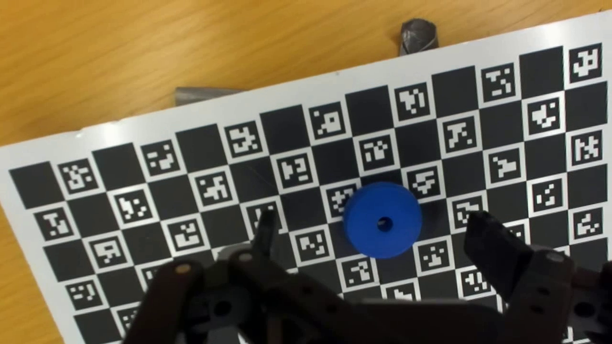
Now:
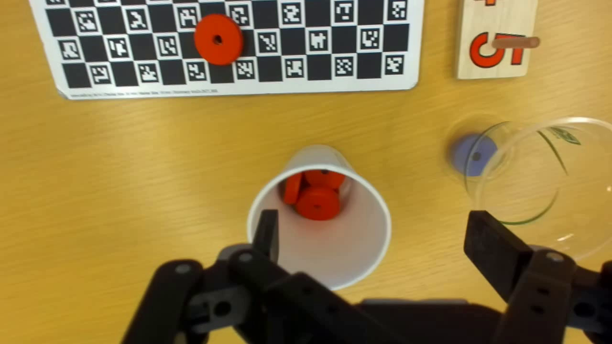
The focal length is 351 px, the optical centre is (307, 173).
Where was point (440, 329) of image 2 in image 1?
on the gripper
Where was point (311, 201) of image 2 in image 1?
out of view
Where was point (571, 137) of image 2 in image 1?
out of view
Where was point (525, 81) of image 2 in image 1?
out of view
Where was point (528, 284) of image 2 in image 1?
on the gripper
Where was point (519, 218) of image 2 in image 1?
out of view
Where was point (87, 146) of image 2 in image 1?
out of view
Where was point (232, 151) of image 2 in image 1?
out of view
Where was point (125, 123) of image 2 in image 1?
out of view
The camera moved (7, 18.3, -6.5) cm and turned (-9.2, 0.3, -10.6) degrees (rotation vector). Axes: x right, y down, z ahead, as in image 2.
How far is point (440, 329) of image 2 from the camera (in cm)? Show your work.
Match in image 1: it moves with the camera, so can't triangulate
Estimated depth ~ 8.6 cm
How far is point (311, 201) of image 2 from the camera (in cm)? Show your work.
Match in image 1: out of view, so can't triangulate
Estimated depth ~ 29.1 cm
